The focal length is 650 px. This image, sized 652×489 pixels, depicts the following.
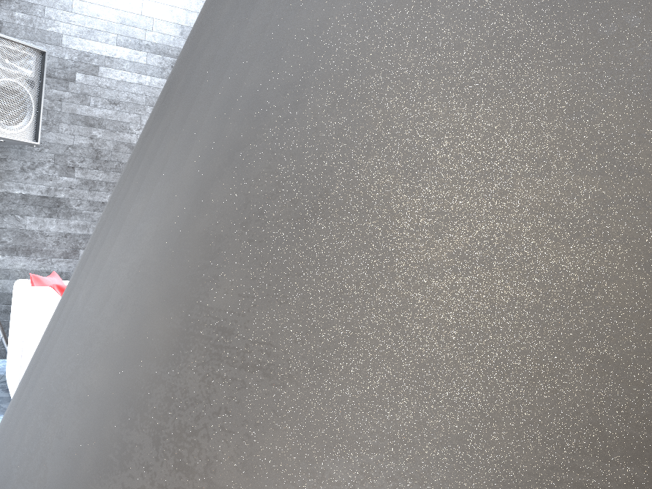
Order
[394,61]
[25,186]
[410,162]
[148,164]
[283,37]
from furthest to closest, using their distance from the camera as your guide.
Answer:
[25,186], [148,164], [283,37], [394,61], [410,162]

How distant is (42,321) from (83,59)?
98.8 inches

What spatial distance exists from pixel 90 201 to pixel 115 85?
972 mm

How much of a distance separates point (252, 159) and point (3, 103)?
185 inches

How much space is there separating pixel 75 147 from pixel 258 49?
529 centimetres

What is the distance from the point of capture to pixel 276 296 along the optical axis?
210 millimetres

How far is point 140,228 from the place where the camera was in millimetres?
303

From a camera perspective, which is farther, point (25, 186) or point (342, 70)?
point (25, 186)

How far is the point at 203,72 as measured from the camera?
1.08 feet

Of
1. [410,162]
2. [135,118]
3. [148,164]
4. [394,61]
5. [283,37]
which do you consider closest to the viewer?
[410,162]

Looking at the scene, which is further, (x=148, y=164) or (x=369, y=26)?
(x=148, y=164)

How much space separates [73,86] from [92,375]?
5374 mm

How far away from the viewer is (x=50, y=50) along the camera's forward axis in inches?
198

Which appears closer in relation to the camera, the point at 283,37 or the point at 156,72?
the point at 283,37

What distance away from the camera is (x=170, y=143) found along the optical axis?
32 centimetres

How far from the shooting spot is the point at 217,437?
0.66 ft

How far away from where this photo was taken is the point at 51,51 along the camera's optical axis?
5.03m

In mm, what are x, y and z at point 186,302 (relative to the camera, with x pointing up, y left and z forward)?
(-22, 51, 241)

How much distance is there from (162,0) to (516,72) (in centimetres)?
578

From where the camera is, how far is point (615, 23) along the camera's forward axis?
0.18 m

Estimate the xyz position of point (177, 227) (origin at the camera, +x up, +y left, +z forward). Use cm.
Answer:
(1, 6, 27)

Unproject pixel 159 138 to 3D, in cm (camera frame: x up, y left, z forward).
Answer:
(6, 9, 34)

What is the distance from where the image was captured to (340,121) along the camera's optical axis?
0.73ft
